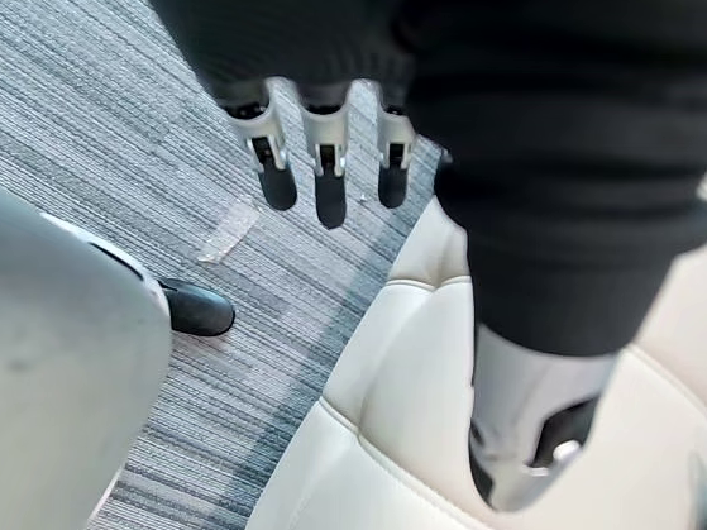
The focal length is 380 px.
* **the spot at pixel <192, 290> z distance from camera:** 22.4 in.
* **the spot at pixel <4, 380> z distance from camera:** 6.2 in.
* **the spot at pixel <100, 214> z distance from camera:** 21.9 in.
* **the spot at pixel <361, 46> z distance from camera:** 2.6 in.
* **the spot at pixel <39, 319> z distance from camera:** 6.7 in.
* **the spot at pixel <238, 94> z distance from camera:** 4.7 in.
